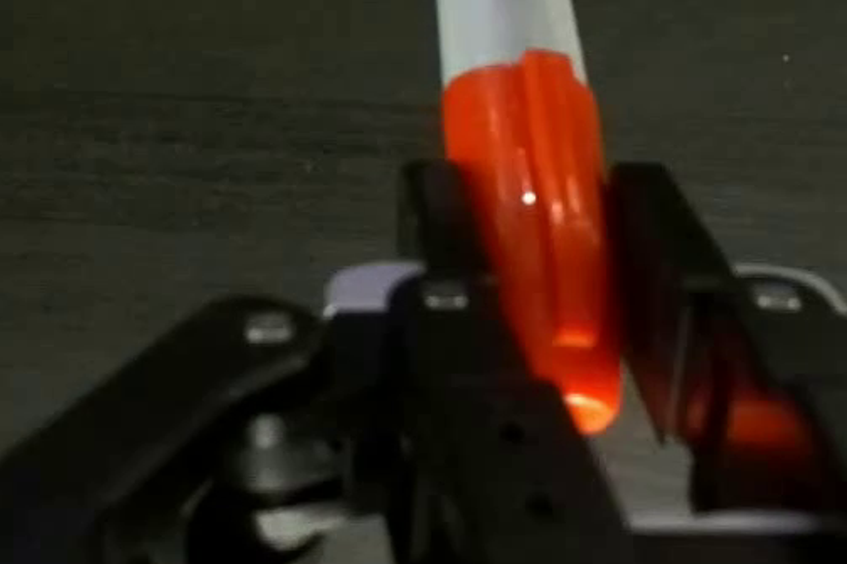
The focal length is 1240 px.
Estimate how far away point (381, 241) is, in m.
0.255
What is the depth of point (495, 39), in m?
0.178
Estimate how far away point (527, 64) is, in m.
0.174
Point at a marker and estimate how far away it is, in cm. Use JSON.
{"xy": [512, 34], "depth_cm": 17.8}
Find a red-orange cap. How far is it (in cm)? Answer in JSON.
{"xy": [502, 135], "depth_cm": 16.8}
